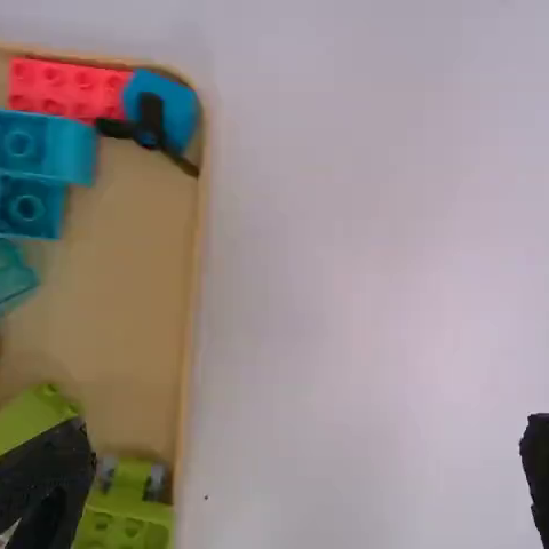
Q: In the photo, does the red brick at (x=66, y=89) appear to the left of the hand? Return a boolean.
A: true
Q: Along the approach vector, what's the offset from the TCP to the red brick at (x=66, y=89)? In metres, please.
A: 0.184 m
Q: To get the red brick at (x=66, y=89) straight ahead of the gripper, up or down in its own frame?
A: up
